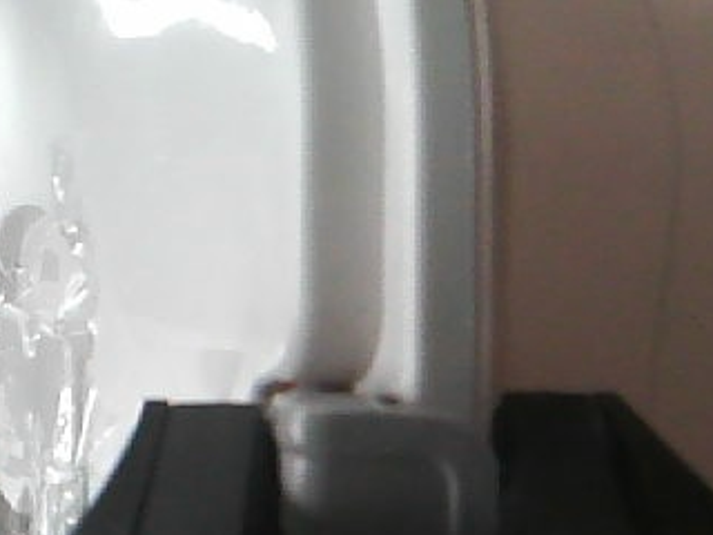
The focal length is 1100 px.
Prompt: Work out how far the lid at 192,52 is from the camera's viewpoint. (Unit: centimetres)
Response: In this image, the depth of the lid at 192,52 is roughly 14.0cm.

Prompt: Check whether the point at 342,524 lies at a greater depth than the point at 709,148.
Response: no

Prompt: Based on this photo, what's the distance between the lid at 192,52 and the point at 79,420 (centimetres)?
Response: The lid at 192,52 and the point at 79,420 sit about 6.2cm from each other.

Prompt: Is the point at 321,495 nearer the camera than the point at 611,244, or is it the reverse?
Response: Between the point at 321,495 and the point at 611,244, the one that comes first in depth is the point at 321,495.

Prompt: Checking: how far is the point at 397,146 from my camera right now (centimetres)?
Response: Seen from the camera, the point at 397,146 lies at a depth of 10.8cm.

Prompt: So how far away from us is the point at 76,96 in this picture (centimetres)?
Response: In this image, the depth of the point at 76,96 is roughly 17.9cm.

